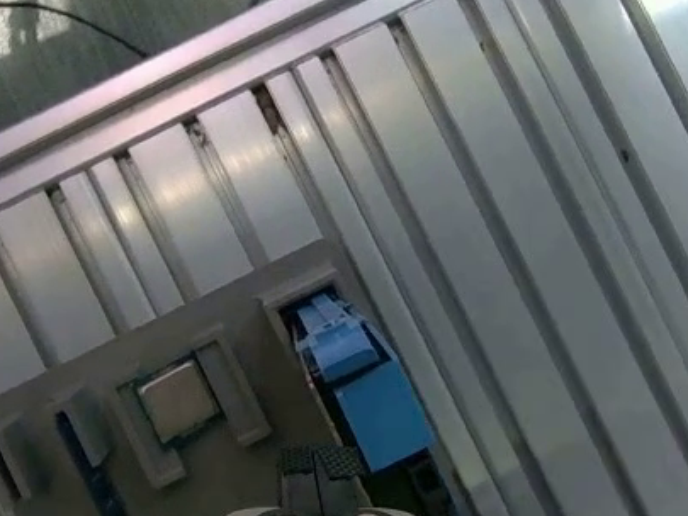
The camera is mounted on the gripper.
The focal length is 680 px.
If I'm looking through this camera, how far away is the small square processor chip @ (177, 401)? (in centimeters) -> 32.9 centimeters
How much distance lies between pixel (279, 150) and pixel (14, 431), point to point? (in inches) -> 7.7 inches
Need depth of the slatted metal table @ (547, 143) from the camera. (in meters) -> 0.369 meters
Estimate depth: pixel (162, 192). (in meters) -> 0.343 meters
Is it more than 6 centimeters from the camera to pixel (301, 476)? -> yep
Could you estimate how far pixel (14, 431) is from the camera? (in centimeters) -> 31.9 centimeters
